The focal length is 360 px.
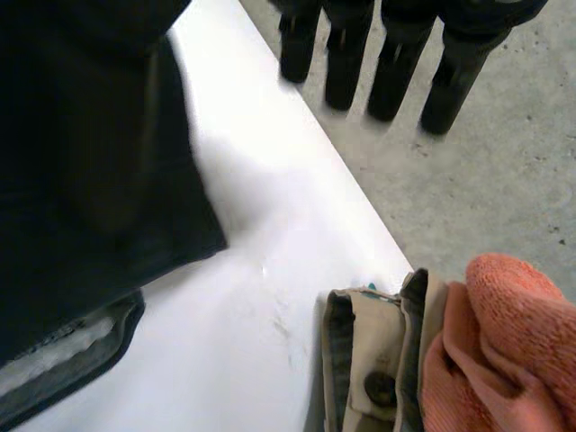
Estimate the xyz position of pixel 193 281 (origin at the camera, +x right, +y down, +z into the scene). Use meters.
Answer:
(-0.049, 0.037, 0.190)

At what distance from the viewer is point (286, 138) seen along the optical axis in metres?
0.409

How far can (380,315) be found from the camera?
23.2cm

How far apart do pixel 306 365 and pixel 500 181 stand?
0.438 meters

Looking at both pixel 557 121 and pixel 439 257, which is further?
pixel 439 257

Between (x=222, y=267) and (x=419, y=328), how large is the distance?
0.417 ft

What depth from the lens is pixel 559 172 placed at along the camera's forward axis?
0.486 meters

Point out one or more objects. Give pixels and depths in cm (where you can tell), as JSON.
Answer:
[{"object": "beige buttoned garment", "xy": [369, 351], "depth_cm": 21.1}, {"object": "orange towel", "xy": [504, 342]}, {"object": "dark cloth", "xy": [89, 180]}]

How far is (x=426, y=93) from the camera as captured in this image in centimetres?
50.5

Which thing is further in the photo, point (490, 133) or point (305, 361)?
point (490, 133)

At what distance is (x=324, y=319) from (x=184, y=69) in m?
0.230

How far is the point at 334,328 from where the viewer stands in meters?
0.254

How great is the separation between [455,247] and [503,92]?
0.785 ft

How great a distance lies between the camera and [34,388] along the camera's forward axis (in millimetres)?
115

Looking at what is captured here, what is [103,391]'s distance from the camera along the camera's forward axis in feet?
0.428

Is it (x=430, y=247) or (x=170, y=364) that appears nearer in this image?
(x=170, y=364)

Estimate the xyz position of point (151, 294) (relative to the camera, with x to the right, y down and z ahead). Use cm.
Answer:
(-6.2, 3.8, 16.6)

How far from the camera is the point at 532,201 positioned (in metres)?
0.509
